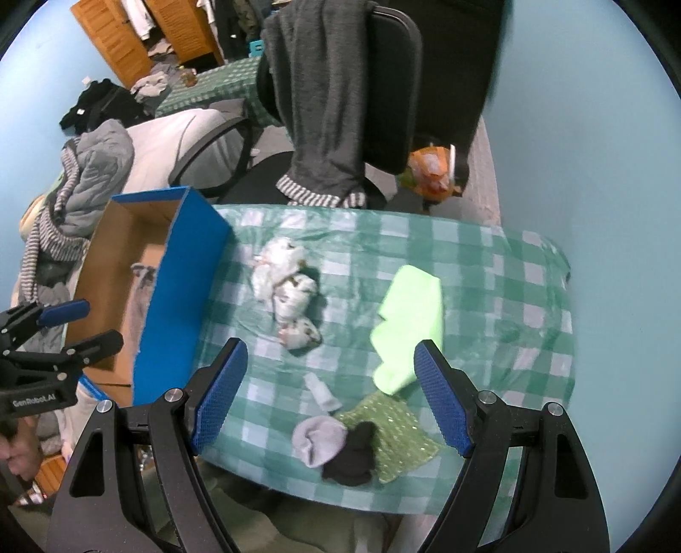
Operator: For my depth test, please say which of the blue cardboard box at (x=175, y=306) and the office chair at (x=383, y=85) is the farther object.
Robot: the office chair
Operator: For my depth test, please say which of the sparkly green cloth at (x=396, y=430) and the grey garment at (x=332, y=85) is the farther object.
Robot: the grey garment
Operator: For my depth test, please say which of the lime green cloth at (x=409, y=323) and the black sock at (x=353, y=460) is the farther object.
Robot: the lime green cloth
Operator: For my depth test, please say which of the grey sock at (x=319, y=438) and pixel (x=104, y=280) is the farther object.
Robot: pixel (x=104, y=280)
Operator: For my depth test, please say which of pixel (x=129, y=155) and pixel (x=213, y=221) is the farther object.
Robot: pixel (x=129, y=155)
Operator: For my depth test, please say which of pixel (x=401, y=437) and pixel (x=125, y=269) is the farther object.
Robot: pixel (x=125, y=269)
